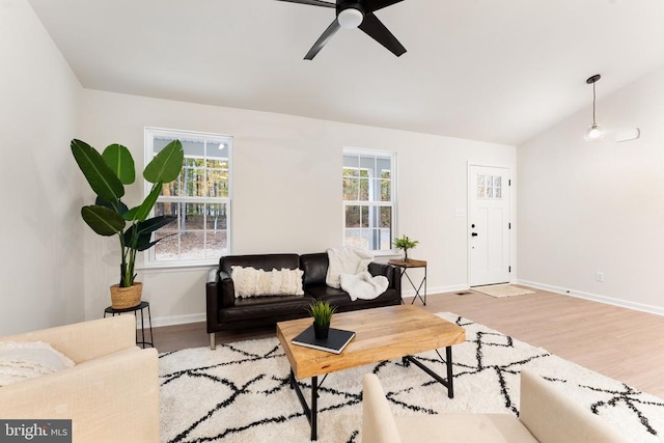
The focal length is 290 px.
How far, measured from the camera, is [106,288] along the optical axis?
3109 mm

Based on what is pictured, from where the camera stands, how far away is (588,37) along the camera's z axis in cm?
312

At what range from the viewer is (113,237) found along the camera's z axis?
10.2 ft

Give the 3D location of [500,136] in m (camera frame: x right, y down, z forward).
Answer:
(2.91, -1.47, 5.02)

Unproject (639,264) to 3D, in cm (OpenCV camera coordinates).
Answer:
(411, 57, 388)

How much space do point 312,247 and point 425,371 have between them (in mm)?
2198

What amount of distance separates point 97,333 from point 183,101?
271cm

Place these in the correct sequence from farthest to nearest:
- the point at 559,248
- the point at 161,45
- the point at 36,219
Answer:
1. the point at 559,248
2. the point at 161,45
3. the point at 36,219

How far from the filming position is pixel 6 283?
1.81 meters

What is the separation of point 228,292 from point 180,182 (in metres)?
1.60

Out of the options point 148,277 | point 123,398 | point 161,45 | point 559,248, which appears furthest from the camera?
point 559,248

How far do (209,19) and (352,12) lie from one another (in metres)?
1.45

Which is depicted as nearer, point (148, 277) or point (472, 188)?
point (148, 277)

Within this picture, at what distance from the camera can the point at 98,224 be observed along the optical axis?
237 centimetres

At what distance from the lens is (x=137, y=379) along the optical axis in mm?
1248

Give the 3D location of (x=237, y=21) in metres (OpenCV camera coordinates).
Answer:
(-0.81, -1.70, 2.46)

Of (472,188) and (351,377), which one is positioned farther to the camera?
(472,188)

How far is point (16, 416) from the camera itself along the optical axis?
0.96m

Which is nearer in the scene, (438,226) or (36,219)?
(36,219)

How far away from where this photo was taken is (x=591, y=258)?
14.3 ft

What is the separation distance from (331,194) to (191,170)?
5.93ft

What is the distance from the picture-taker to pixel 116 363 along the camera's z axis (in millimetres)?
1192

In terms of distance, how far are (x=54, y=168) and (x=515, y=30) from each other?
14.5 feet
